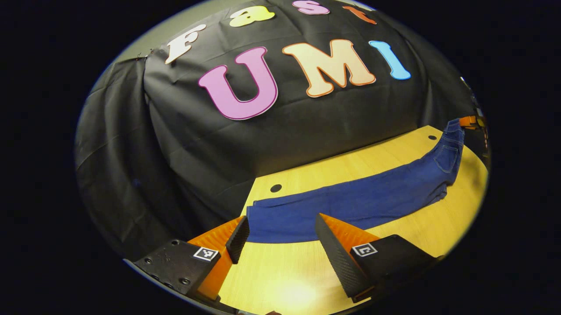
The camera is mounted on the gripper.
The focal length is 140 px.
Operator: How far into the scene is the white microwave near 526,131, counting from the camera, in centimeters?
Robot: No white microwave in view
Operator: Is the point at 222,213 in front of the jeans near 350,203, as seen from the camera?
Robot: No
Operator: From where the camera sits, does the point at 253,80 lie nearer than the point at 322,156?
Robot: Yes
